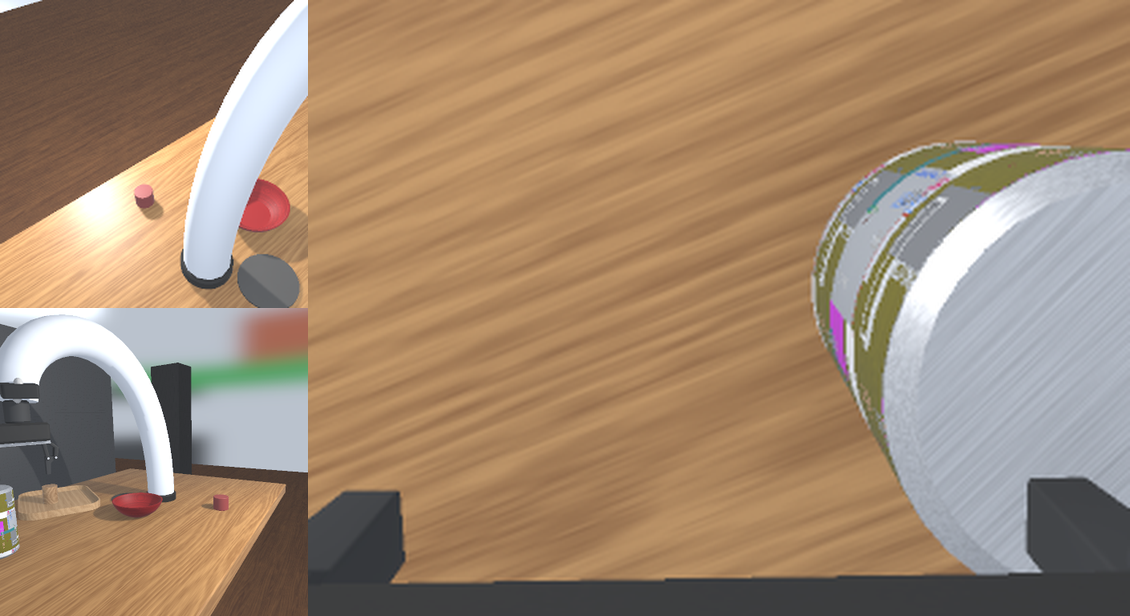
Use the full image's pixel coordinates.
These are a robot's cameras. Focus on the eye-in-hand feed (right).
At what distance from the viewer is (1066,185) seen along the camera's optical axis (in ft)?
0.51

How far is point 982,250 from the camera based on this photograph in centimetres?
15.5

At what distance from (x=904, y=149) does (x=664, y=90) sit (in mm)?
58

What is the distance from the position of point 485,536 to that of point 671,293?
0.08 m

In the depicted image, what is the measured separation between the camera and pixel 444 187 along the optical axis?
0.901 ft

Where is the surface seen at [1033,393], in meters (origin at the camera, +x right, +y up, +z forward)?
(0.043, -0.012, 0.158)

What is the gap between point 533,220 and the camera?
0.905 ft

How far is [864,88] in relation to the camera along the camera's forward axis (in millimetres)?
272

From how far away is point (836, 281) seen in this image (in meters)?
0.23

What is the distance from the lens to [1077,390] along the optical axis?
15.8cm

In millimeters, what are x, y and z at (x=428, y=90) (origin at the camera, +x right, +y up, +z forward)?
(-68, 51, 271)

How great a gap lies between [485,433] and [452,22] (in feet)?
0.32

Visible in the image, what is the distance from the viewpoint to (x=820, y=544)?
0.948ft
